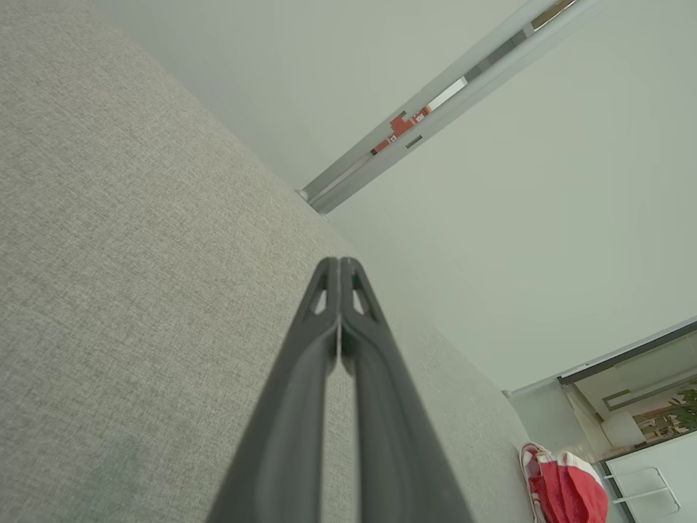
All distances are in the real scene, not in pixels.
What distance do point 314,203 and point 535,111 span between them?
1.545 feet

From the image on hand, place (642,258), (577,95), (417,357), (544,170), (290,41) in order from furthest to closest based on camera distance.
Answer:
(642,258) → (544,170) → (577,95) → (290,41) → (417,357)

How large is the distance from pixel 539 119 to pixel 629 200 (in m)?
0.31

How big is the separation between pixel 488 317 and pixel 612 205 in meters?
0.40

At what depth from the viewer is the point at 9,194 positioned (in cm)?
15.9

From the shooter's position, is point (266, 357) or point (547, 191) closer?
point (266, 357)

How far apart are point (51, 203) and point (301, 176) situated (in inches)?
23.90

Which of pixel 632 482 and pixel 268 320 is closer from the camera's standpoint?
pixel 268 320

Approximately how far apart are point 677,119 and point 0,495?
1.02m

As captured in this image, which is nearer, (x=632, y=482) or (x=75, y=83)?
(x=75, y=83)

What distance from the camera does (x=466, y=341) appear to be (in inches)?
42.42

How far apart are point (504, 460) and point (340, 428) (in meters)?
0.35

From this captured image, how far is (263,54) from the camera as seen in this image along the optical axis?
609mm

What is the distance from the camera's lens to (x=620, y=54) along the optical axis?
61.7cm

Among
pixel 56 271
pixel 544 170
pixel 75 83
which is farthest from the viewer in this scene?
pixel 544 170

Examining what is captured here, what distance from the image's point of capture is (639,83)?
646mm

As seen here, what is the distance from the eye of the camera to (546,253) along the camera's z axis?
880 mm

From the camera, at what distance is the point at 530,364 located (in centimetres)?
115.1

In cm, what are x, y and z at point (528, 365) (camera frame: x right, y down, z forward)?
(56.5, 32.5, 115.1)

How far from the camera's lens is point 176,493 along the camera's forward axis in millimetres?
157

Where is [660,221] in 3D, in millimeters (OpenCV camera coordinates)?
(720, -92, 831)

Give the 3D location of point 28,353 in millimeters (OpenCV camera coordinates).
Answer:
(-133, 39, 137)

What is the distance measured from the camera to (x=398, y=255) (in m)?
0.88
